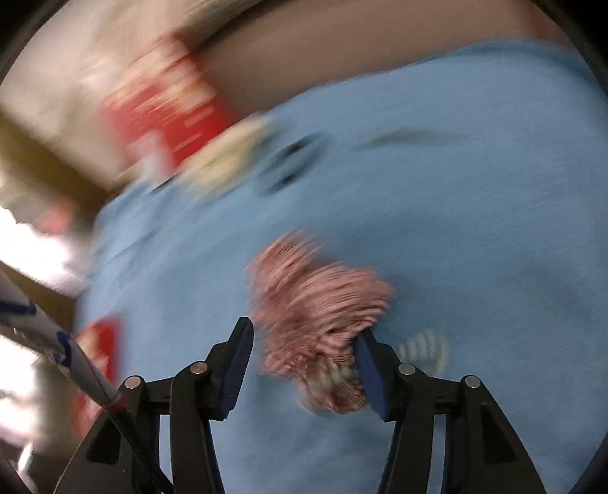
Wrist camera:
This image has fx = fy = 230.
Prompt: How far off is the pink-and-white striped fabric scrunchie @ (319, 315) from whoever took this picture (millimetres)?
Response: 107 millimetres

Prompt: How far off is the spot at (336, 452) from whoever took this picture (millimetres)?
Response: 100 millimetres

Prompt: How far off is the spot at (382, 333) from whoever took this picture (millimetres)?
Response: 114 millimetres

